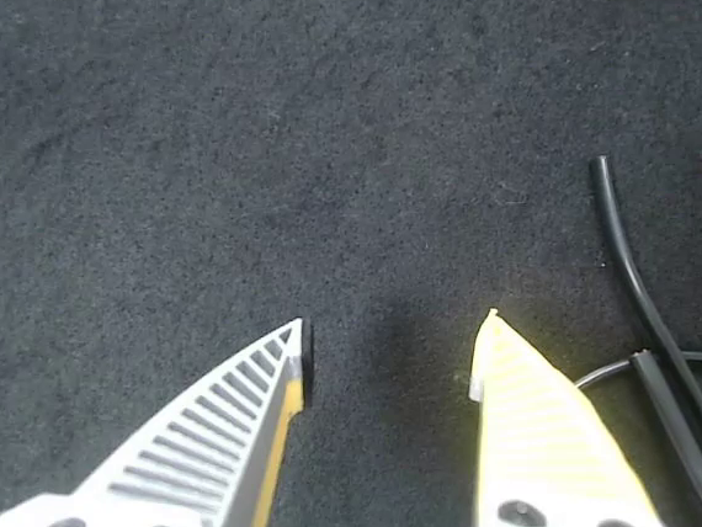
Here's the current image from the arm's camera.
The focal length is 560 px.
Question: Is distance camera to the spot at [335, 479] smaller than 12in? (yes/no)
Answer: yes

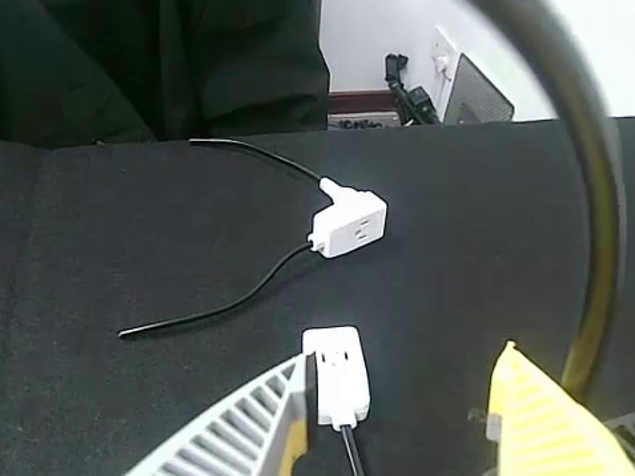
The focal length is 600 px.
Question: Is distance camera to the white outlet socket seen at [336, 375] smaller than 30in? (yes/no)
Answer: yes

